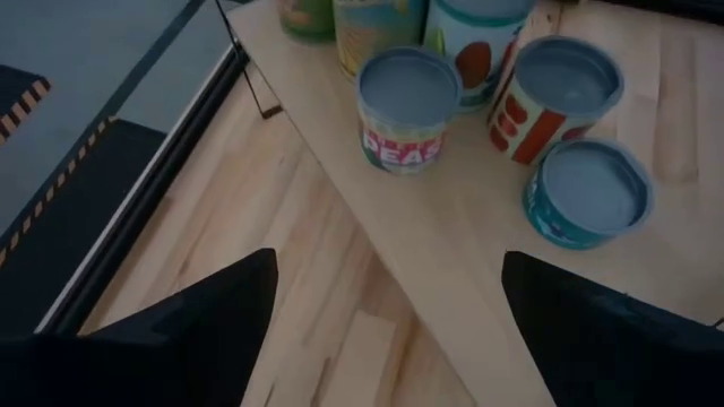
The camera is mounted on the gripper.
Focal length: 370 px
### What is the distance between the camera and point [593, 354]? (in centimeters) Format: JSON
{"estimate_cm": 7.2}

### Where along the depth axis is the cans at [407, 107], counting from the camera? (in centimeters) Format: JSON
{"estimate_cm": 21.0}

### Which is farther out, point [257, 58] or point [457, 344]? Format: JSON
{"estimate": "point [257, 58]"}

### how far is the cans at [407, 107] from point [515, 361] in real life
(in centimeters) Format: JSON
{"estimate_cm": 15.4}

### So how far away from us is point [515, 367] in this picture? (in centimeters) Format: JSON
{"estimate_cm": 19.9}

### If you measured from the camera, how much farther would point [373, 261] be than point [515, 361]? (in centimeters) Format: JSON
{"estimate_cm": 17.4}

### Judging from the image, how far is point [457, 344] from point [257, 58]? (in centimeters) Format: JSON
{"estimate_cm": 26.2}

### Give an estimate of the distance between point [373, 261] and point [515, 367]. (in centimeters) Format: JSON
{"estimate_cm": 19.3}

